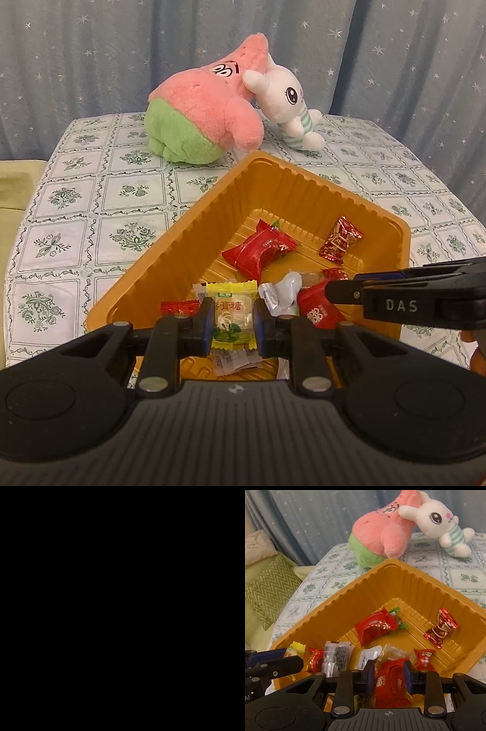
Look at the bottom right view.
Can I get the width of the big red wrapped candy seen at [375, 627]? Report lengths in inches. 1.4 inches
What's the real length of the big red wrapped candy seen at [375, 627], longest dimension? Report lengths in inches. 2.5 inches
Depth-wise, which is further back, the white rabbit plush seen at [443, 520] or the big red wrapped candy seen at [375, 627]? the white rabbit plush
Distance, the red snack packet seen at [390, 688] to the small red-gold candy seen at [440, 627]? Report lengths in inches. 4.1 inches
